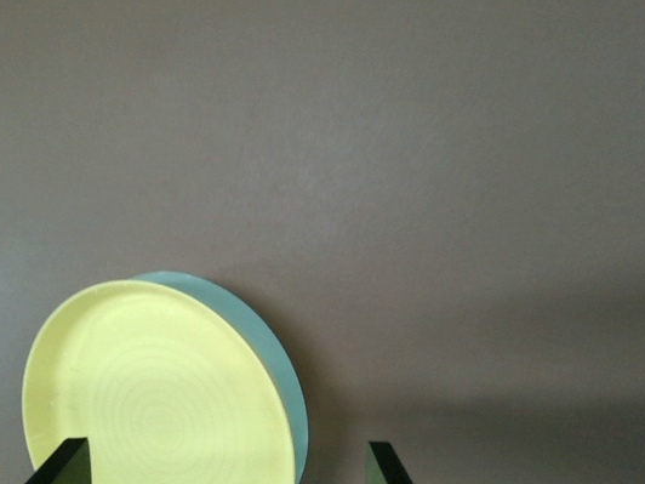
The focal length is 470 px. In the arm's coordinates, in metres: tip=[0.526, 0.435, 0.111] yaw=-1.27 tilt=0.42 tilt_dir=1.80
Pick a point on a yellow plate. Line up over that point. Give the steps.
Yellow plate: pixel (136, 370)
Going straight down, the gripper lands at: (325, 369)
Error right in the picture: about -0.117 m
Error up in the picture: about -0.006 m
Picture right, in the arm's axes = (cos(yaw), sin(yaw)) = (cos(-1.27), sin(-1.27)) = (0.296, -0.955)
Picture up, in the arm's axes = (-sin(yaw), cos(yaw)) = (0.955, 0.296)
Move = error right * picture right + error up * picture up = -0.117 * (0.296, -0.955) + (-0.006) * (0.955, 0.296) = (-0.040, 0.110) m
Target = tip + move = (0.526, 0.435) + (-0.040, 0.110) = (0.486, 0.545) m
Distance to move = sqrt((-0.040)^2 + 0.110^2) = 0.117 m
Lined up before moving (within 0.02 m)? 0.117 >= 0.02, so no
